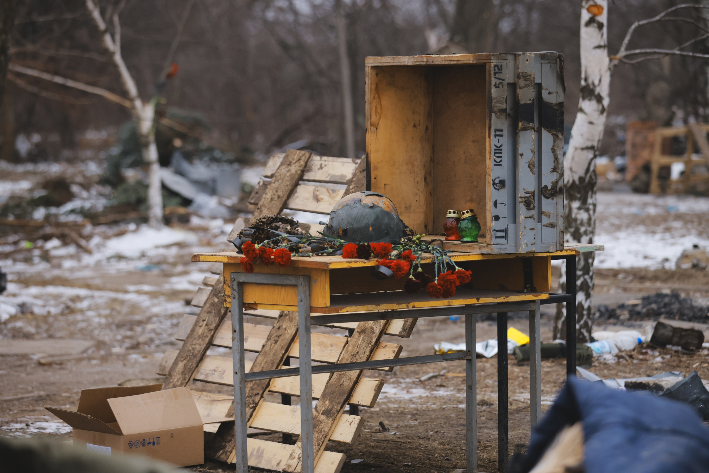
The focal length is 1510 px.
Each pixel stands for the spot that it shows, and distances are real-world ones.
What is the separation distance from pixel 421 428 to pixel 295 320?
49.8 inches

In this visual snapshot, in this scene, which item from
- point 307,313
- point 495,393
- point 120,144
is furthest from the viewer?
point 120,144

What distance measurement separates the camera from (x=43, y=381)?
13047 mm

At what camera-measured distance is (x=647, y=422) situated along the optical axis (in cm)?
276

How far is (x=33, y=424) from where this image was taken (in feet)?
33.7

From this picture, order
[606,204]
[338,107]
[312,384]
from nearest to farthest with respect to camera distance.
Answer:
1. [312,384]
2. [606,204]
3. [338,107]

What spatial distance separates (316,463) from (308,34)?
48431 mm

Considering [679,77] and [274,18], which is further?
[274,18]

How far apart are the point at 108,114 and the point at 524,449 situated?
200 ft

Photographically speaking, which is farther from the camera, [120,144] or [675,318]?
[120,144]

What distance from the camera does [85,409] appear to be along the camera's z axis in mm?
8516

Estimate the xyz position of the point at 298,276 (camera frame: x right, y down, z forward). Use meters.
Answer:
(-0.25, 0.18, 6.70)

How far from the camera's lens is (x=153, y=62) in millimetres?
54812

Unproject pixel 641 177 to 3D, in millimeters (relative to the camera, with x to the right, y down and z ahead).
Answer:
(7382, -1527, 38844)

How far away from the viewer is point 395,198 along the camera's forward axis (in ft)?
28.1

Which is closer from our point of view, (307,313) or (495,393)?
(307,313)

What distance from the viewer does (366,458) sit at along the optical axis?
29.9 feet

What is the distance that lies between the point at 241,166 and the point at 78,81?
931 cm

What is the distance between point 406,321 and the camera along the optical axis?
29.8 ft

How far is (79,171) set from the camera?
47062mm

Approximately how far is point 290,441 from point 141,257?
18.5 metres

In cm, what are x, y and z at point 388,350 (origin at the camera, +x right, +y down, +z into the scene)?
(20, 68, 902)

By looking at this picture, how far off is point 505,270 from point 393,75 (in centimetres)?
130
